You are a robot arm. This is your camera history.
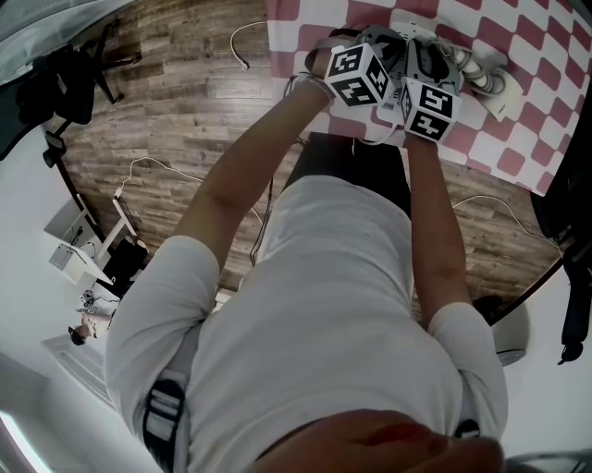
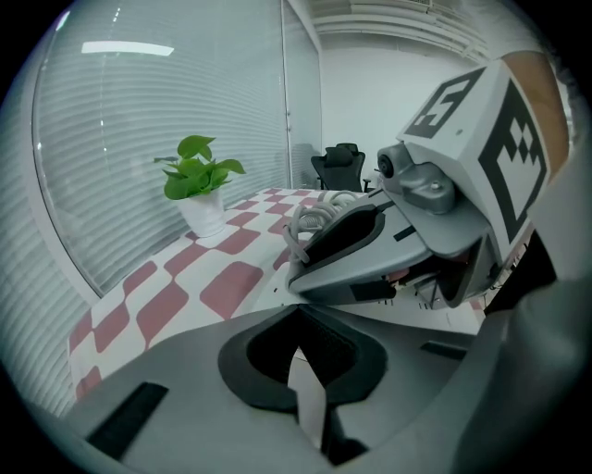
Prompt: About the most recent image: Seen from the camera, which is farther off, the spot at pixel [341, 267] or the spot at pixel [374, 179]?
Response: the spot at pixel [374, 179]

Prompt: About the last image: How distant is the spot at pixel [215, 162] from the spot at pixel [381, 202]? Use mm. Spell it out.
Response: three hundred one millimetres

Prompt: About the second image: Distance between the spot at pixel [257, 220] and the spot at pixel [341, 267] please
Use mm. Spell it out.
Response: two hundred ninety-four millimetres

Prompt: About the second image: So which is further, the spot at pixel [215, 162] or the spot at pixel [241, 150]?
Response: the spot at pixel [241, 150]

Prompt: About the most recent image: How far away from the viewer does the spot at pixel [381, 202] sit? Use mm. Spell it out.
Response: ninety-eight millimetres

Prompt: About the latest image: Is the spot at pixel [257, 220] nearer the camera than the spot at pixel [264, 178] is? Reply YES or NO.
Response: YES

